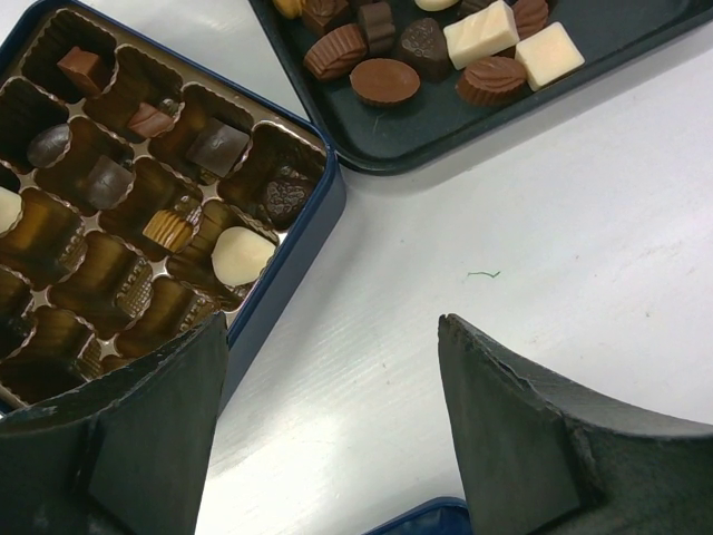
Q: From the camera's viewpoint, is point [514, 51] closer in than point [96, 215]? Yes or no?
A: no
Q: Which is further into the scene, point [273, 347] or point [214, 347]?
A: point [273, 347]
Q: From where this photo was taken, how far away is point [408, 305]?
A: 26.0 cm
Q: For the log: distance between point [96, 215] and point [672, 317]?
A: 29.2 cm
